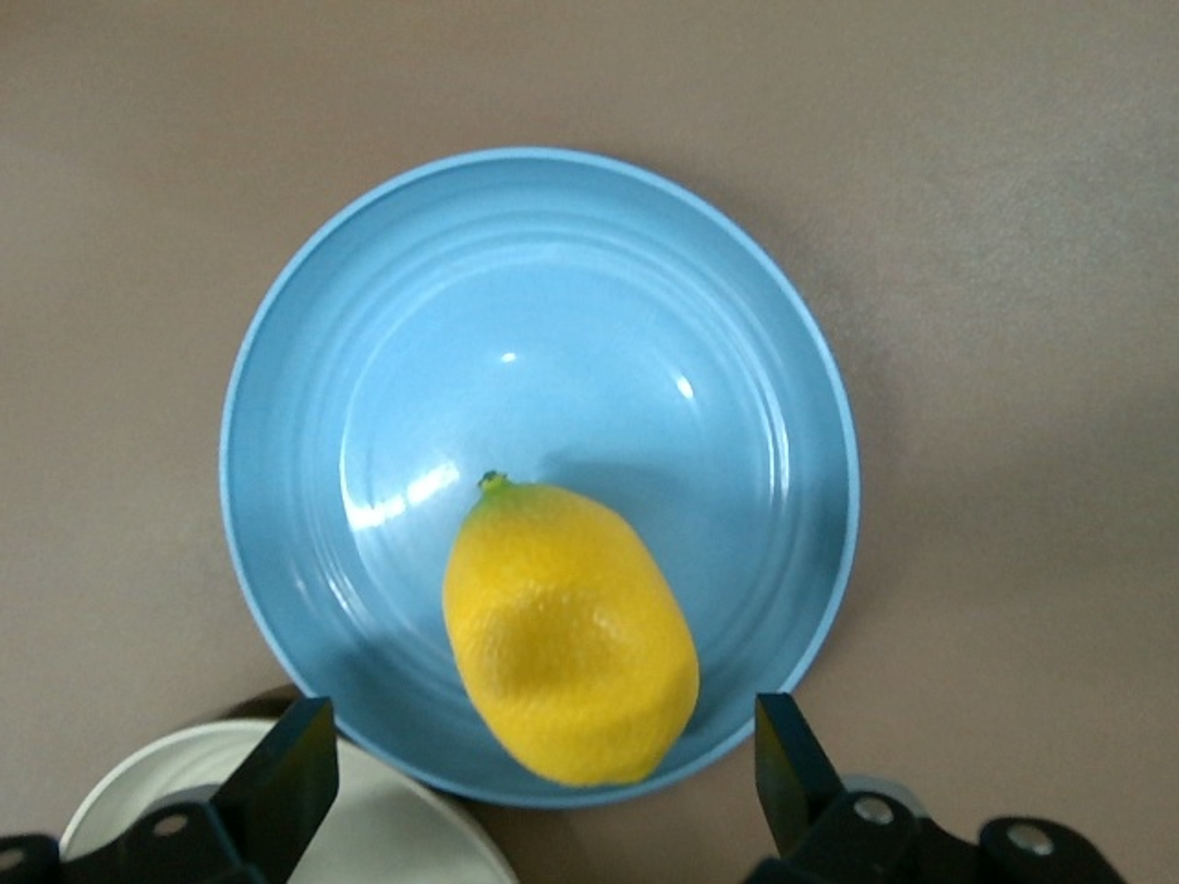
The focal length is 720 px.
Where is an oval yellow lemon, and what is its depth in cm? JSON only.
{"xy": [571, 636], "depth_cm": 17.2}
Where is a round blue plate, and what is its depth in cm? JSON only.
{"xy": [553, 332], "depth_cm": 22.6}
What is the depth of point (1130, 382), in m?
0.20
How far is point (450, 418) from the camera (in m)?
0.23
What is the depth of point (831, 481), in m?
0.20
